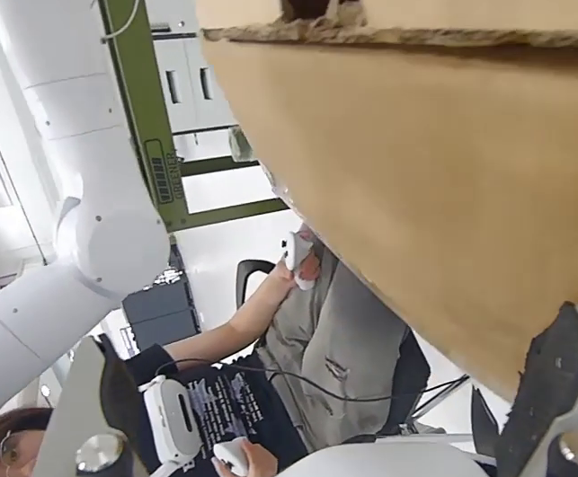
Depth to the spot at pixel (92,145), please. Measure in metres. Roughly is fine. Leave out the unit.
0.47
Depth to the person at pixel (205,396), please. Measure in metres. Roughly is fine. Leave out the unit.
0.84
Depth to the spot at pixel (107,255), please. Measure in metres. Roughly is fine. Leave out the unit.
0.49
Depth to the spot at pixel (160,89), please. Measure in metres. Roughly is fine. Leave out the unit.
0.73
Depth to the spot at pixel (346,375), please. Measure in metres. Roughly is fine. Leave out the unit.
0.73
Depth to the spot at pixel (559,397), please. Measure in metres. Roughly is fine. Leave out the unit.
0.08
